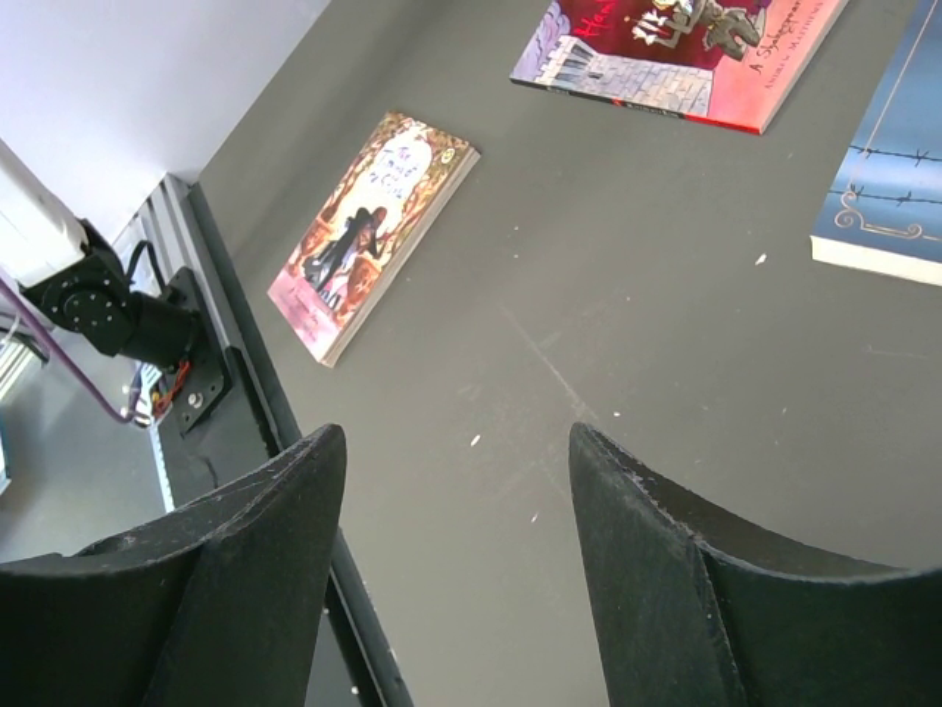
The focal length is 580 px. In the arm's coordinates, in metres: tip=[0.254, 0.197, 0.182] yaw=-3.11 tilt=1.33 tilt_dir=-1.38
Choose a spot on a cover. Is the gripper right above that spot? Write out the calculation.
Cover: at (717, 62)
Spot straight below the gripper: (648, 518)
Gap right in the image: about 0.077 m
Gap up in the image: about 0.250 m
Image right, in the arm's axes = (cos(yaw), sin(yaw)) = (cos(-3.11), sin(-3.11)) = (-1.000, -0.032)
Image up, in the arm's axes = (-sin(yaw), cos(yaw)) = (0.032, -1.000)
Move = gap right * image right + gap up * image up = 0.077 * (-1.000, -0.032) + 0.250 * (0.032, -1.000) = (-0.069, -0.252) m
New position = tip + move = (0.254, 0.197) + (-0.069, -0.252) = (0.185, -0.055) m
Length of the move = sqrt((-0.069)^2 + (-0.252)^2) = 0.261 m
Lined up (within 0.02 m)? 0.261 >= 0.02, so no
